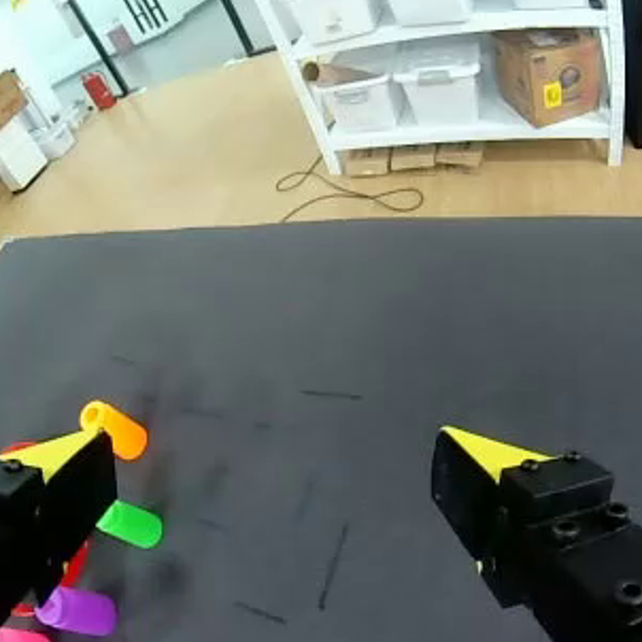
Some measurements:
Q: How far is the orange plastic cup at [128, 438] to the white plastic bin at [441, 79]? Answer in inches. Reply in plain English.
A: Estimated: 55.7 in.
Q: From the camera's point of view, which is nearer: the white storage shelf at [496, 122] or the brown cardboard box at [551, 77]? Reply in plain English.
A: That would be the brown cardboard box.
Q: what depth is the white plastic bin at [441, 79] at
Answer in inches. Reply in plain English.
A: Maybe 52.0 in.
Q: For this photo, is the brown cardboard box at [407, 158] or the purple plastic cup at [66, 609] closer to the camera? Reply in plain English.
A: The purple plastic cup is closer to the camera.
